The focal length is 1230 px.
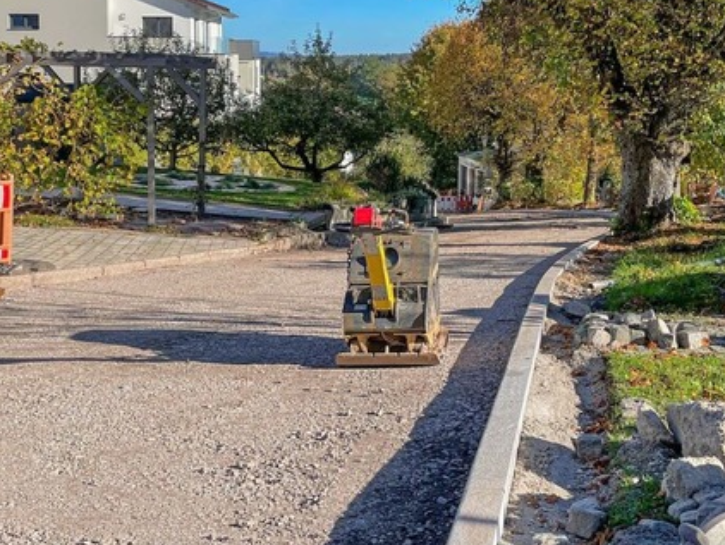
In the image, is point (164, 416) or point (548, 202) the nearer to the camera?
point (164, 416)

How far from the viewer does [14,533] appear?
5216 mm

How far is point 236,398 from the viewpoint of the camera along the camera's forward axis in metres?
8.00

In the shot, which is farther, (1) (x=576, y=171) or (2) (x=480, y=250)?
(1) (x=576, y=171)

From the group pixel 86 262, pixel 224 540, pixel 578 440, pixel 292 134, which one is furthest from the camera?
pixel 292 134

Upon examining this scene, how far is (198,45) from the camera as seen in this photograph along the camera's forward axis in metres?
51.5

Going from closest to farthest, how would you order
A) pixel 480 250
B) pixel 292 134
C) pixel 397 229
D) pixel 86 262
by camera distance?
pixel 397 229 < pixel 86 262 < pixel 480 250 < pixel 292 134

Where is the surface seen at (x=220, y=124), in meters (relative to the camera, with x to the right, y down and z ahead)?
(-4.44, -4.62, 38.53)

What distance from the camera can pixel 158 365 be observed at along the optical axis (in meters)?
9.17

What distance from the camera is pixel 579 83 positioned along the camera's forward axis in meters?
18.7

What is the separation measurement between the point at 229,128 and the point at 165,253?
22.1 m

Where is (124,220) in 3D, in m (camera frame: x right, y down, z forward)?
(-4.14, -0.90, 21.35)

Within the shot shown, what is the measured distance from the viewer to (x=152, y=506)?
18.4 ft

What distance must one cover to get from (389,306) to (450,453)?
2.56 meters

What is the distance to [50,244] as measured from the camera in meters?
17.1

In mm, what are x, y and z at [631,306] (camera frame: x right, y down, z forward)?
(2469, 316, 11302)

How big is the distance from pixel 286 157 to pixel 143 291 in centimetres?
2895

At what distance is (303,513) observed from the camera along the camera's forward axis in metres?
5.50

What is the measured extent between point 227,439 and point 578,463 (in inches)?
76.5

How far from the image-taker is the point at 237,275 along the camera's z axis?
15.3m

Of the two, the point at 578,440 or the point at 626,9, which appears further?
the point at 626,9

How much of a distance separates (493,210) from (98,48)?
71.0 feet

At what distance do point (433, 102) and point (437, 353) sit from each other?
33148 mm
